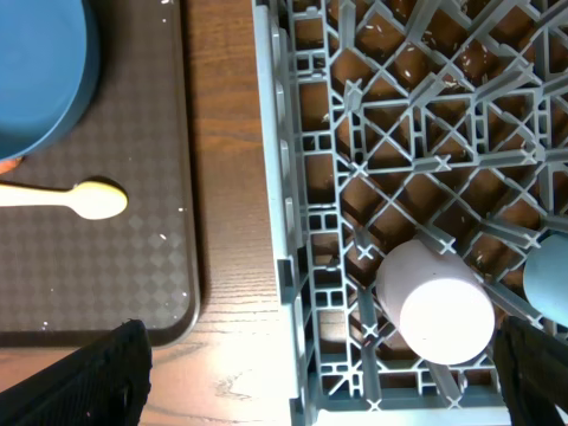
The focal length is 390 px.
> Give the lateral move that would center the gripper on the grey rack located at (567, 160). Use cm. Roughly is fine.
Right: 20 cm
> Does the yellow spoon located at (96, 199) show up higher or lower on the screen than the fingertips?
Higher
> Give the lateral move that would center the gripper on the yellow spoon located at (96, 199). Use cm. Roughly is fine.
Left: 20 cm
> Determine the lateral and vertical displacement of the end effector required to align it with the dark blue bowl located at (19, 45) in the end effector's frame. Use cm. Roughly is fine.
Left: 27 cm, up: 6 cm
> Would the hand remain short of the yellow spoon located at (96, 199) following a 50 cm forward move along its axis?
No
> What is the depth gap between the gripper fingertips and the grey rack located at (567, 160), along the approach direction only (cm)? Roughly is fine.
22 cm
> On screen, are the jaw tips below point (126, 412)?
No
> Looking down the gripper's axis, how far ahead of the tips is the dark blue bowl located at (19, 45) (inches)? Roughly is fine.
12 in
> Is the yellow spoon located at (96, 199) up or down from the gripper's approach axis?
Down
